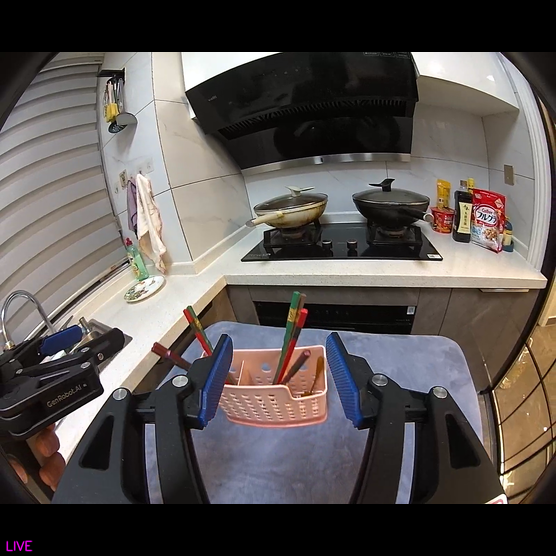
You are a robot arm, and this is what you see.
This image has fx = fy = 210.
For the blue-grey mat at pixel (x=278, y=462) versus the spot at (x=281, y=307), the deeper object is the spot at (x=281, y=307).
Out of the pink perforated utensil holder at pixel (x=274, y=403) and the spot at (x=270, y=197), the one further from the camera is the spot at (x=270, y=197).
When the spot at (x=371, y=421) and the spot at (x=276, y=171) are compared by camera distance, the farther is the spot at (x=276, y=171).
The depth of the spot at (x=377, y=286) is 619 mm.
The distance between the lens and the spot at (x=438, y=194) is 816 mm.
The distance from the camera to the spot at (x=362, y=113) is 637 mm.
